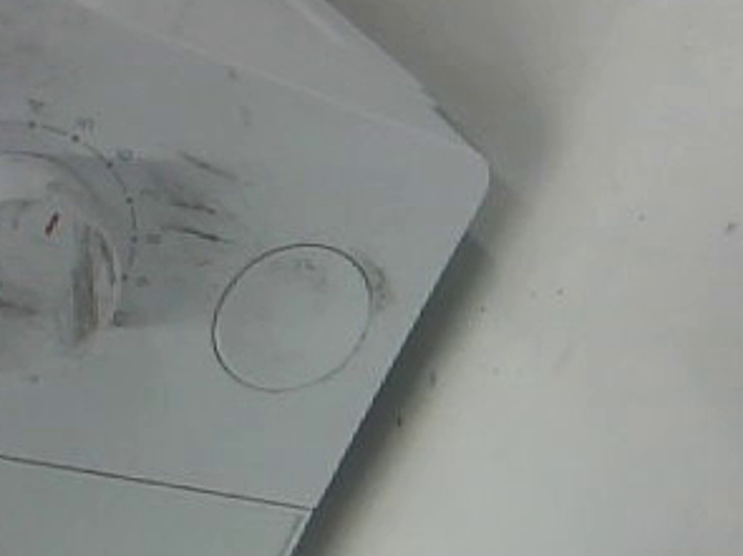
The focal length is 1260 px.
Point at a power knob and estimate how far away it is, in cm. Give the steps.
Position in the image: (16, 250)
Edges: (13, 154), (13, 368)
Apparent span = 368 - 154 = 214 px
True span ≈ 3.8 cm
Distance = focal length × true span / apparent span = 1260 × 3.8 / 214 = 22.4 cm
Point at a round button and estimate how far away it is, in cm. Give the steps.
Position in the image: (295, 313)
Edges: (236, 376), (351, 261)
Apparent span = √((351 - 236)² + (376 - 261)²) = 163 px
True span ≈ 3.5 cm
Distance = focal length × true span / apparent span = 1260 × 3.5 / 163 = 27.1 cm
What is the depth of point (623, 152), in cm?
25.8
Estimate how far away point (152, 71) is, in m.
0.23
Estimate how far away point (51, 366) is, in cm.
25.2
